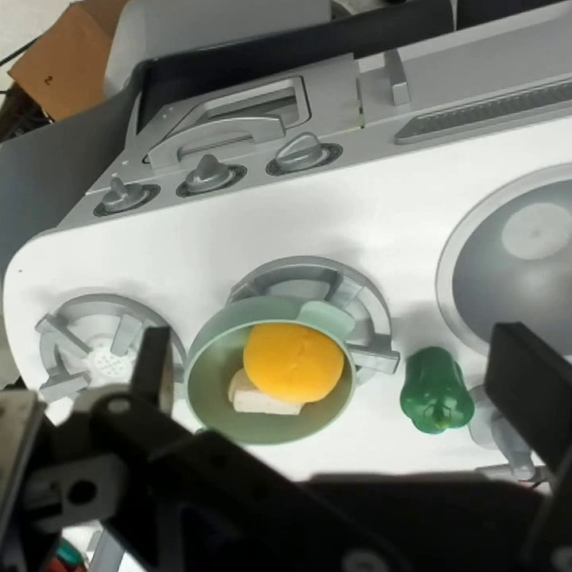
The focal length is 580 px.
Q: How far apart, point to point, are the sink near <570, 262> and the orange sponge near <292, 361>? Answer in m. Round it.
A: 0.21 m
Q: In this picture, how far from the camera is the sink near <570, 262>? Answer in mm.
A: 411 mm
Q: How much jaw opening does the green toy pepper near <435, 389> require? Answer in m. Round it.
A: 0.05 m
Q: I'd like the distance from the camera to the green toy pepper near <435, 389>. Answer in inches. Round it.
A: 16 in
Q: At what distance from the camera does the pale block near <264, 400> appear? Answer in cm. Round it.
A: 42 cm
